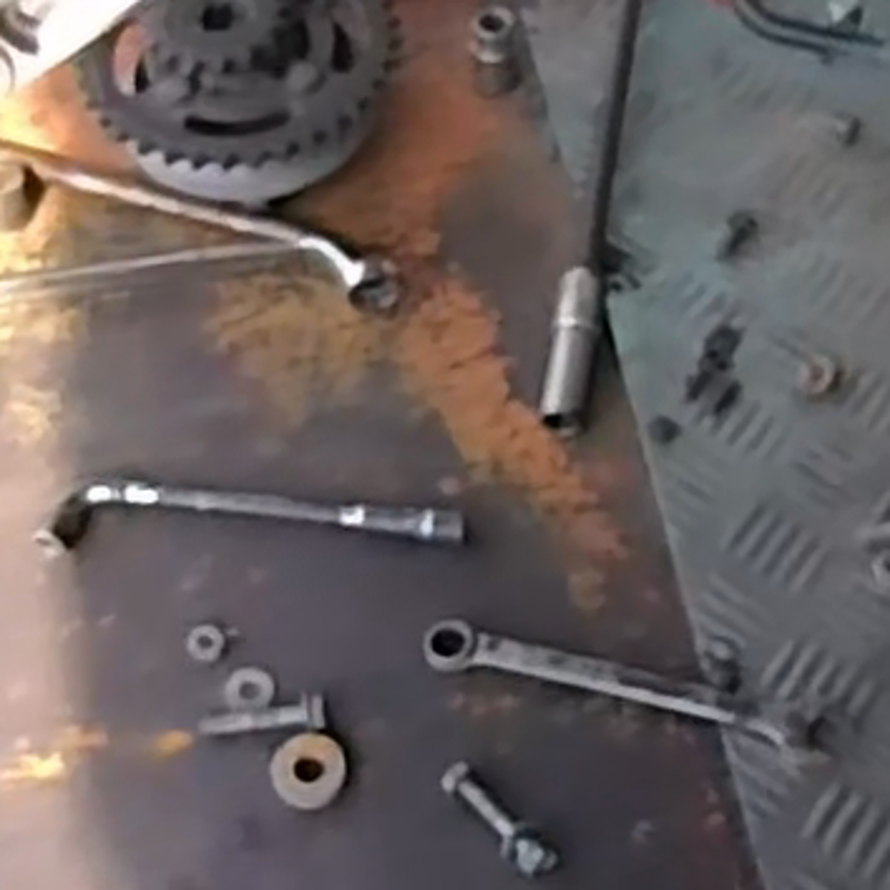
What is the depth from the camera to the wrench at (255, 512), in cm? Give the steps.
Opposite edges: (45, 520), (468, 517)
Real span across the line of sight: about 17.1 cm
Span in pixels = sqrt((468 - 45)^2 + (520 - 517)^2) = 423 px
Focal length: about 1660 px
Distance from the camera = focal length * real span / span in pixels = 1660 * 17.1 / 423 = 67.1 cm
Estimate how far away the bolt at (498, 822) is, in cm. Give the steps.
Opposite edges: (445, 770), (551, 875)
Real span across the line of sight: about 5.4 cm
Span in pixels = sqrt((551 - 445)^2 + (875 - 770)^2) = 149 px
Distance from the camera = focal length * real span / span in pixels = 1660 * 5.4 / 149 = 60.2 cm
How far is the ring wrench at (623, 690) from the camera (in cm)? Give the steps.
Opposite edges: (422, 642), (816, 731)
Real span across the line of sight: about 15.3 cm
Span in pixels = sqrt((816 - 422)^2 + (731 - 642)^2) = 404 px
Distance from the camera = focal length * real span / span in pixels = 1660 * 15.3 / 404 = 62.9 cm
